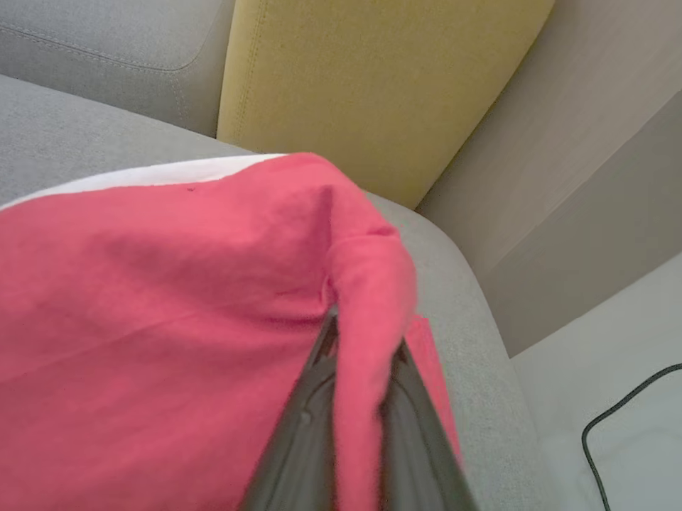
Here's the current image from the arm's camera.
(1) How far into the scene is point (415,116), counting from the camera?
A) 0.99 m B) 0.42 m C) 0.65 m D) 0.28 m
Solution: B) 0.42 m
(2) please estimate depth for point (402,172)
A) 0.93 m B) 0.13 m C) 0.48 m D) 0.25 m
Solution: C) 0.48 m
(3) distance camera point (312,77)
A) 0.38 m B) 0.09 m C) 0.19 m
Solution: A) 0.38 m
